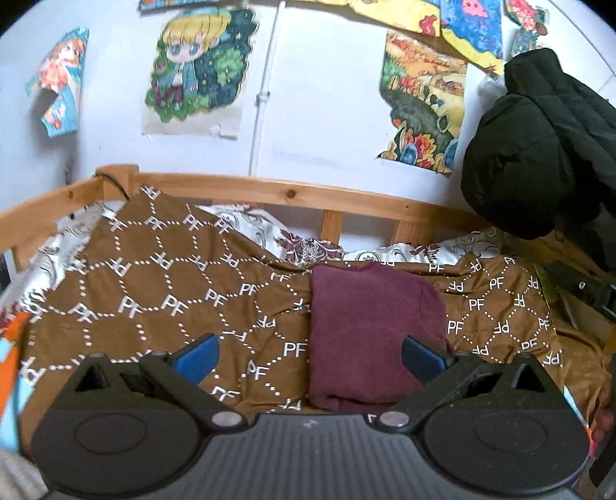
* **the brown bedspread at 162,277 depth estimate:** 37.1 cm
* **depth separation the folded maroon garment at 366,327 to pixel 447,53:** 19.1 cm
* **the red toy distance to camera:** not in this picture
